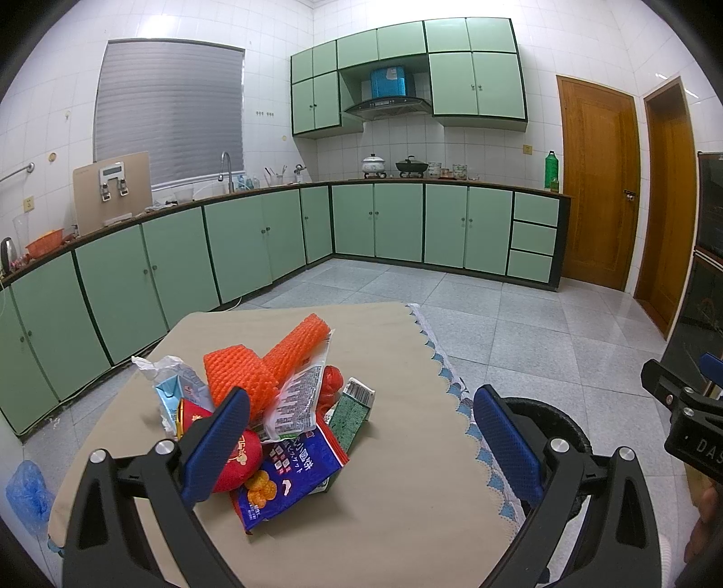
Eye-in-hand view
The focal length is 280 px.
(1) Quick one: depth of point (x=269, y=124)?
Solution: It's 219.6 centimeters away.
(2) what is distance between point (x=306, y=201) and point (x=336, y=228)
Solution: Somewhere around 46.5 centimeters.
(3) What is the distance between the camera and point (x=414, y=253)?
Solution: Roughly 233.3 centimeters from the viewpoint.
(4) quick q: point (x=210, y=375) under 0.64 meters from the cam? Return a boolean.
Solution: true
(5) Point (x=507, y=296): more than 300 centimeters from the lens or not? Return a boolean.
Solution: false
